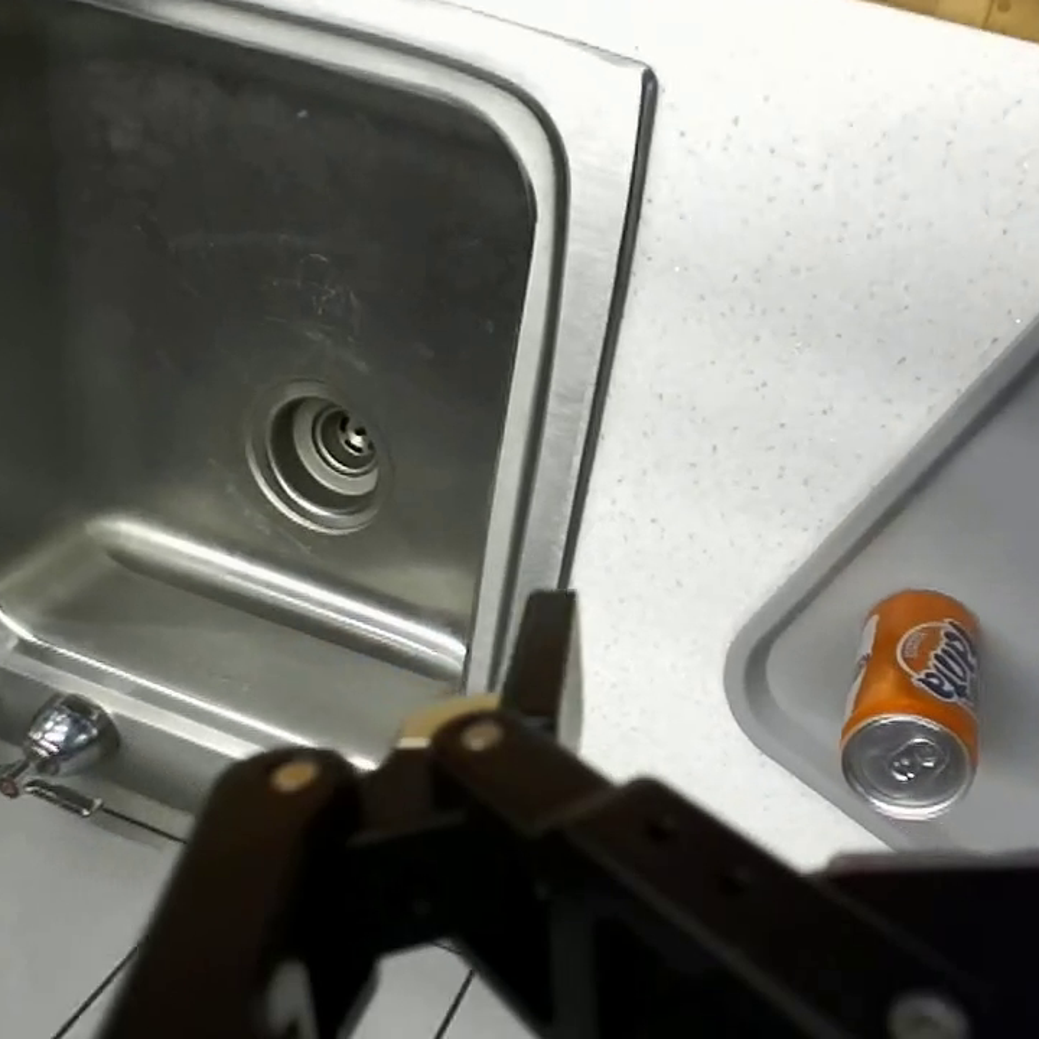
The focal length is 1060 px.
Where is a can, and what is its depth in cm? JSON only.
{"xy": [909, 730], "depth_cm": 44.3}
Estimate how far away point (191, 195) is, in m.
0.57
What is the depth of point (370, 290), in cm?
56.0
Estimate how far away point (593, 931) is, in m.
0.10
